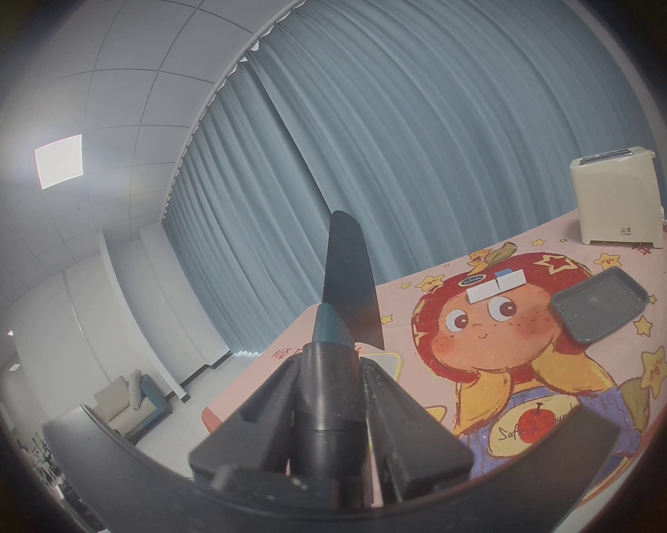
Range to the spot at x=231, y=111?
~115.5 cm.
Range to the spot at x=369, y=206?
~100.3 cm.
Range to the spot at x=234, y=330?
~236.9 cm.
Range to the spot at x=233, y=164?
~133.5 cm.
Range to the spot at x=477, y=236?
~81.9 cm.
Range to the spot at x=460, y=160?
~72.8 cm.
